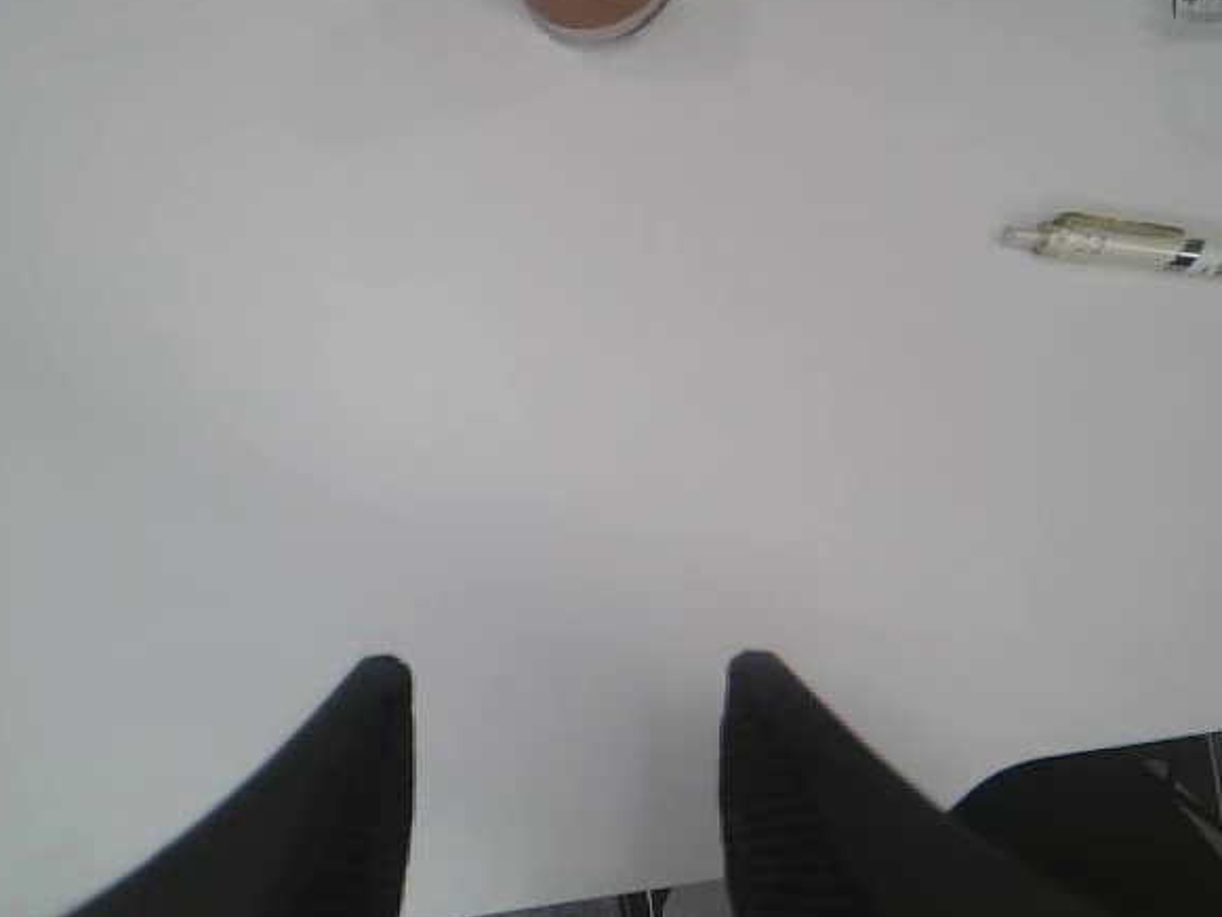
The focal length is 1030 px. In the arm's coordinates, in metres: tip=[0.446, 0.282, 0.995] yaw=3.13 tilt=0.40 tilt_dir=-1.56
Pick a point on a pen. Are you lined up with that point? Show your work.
Pen: at (1117, 242)
Spot straight below the gripper: (567, 570)
Gap right in the image ≈ 0.180 m
Gap up in the image ≈ 0.110 m
Image right, in the arm's axes = (cos(yaw), sin(yaw)) = (cos(3.13), sin(3.13)) = (-1.000, 0.012)
Image up, in the arm's axes = (-sin(yaw), cos(yaw)) = (-0.012, -1.000)
Move = gap right × image right + gap up × image up = 0.180 × (-1.000, 0.012) + 0.110 × (-0.012, -1.000) = (-0.181, -0.108) m
Goal = tip + move = (0.446, 0.282) + (-0.181, -0.108) = (0.265, 0.174) m
Distance to move = √((-0.181)² + (-0.108)²) = 0.211 m
Lined up (within 0.02 m)? 0.211 ≥ 0.02, so no
